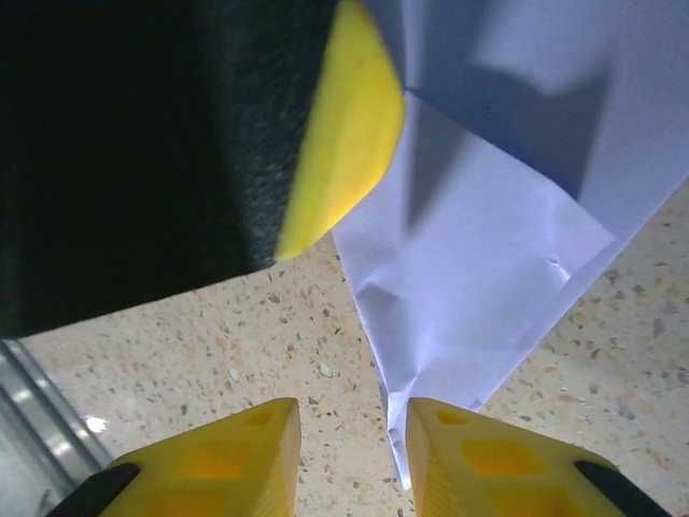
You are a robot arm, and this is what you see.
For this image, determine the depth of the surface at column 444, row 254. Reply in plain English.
The distance between the lens and the surface at column 444, row 254 is 11.7 cm.
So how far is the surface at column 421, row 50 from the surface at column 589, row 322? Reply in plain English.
The surface at column 421, row 50 and the surface at column 589, row 322 are 8.2 cm apart.
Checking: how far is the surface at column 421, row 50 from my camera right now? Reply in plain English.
The range from the camera to the surface at column 421, row 50 is 11.1 cm.
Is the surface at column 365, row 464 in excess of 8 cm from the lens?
Yes
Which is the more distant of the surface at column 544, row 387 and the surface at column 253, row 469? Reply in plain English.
Comparing the surface at column 253, row 469 and the surface at column 544, row 387, the more distant object is the surface at column 544, row 387.
